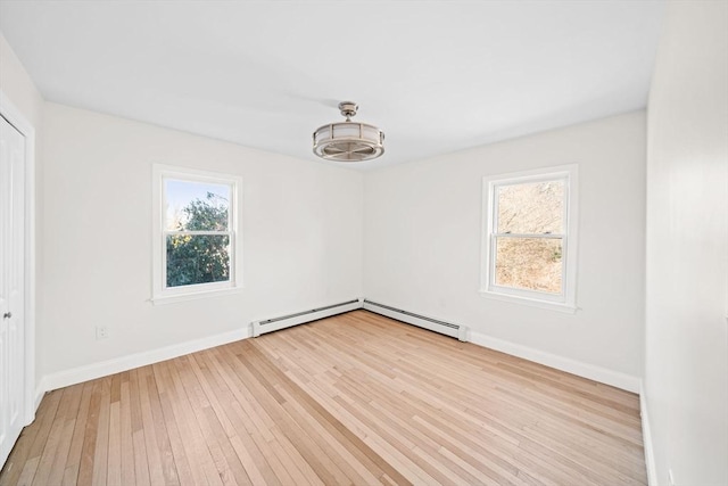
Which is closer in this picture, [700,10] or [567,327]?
[700,10]

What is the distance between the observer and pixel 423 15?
1502 mm

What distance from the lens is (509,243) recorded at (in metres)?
3.52

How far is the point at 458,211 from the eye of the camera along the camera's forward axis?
3893 millimetres

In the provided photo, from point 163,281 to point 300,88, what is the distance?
8.40 feet

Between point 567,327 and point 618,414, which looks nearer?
point 618,414

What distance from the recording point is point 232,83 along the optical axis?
2.19 meters

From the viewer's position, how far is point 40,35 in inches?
66.4

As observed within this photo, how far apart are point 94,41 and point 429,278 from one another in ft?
13.1

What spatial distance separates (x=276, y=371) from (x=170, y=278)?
1.63 meters

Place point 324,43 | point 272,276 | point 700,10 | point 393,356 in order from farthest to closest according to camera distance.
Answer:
1. point 272,276
2. point 393,356
3. point 324,43
4. point 700,10

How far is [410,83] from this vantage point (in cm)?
218

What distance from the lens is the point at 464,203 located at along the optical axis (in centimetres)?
383

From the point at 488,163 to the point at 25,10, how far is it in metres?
3.88

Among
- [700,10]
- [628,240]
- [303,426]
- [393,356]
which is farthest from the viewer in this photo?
[393,356]

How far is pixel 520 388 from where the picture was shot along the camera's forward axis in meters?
2.67

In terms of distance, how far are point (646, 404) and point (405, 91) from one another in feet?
9.48

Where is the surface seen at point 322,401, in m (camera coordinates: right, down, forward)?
(-0.35, 1.34, 2.47)

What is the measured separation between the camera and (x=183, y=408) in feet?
7.74

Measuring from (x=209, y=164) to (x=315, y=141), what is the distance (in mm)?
1797

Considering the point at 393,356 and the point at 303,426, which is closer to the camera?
the point at 303,426

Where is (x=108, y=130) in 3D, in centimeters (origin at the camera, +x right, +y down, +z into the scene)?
(-245, -108, 281)

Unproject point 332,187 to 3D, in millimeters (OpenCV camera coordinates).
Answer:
(-514, -915, 4801)
